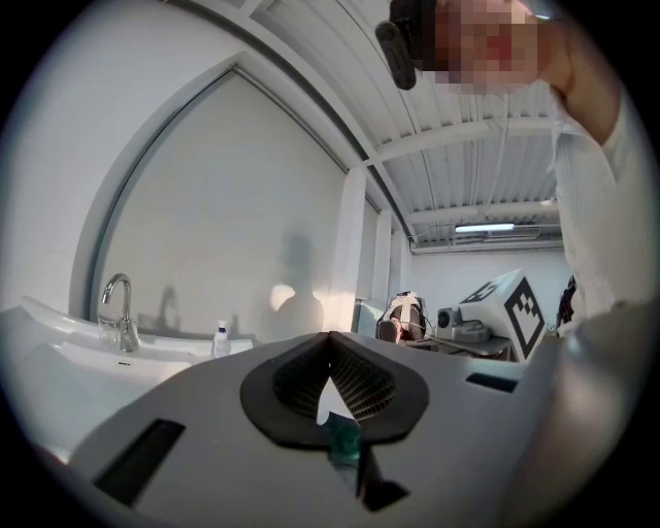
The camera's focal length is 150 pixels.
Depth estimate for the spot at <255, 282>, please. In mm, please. Approximately 842 mm.
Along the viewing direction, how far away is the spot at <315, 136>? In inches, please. About 49.6 in from the camera.
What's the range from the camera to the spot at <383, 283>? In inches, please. 84.0 in or so.
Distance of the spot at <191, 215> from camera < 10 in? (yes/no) No
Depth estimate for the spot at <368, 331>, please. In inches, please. 80.2 in from the camera.
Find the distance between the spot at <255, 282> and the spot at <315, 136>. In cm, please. About 141.6 cm apart.
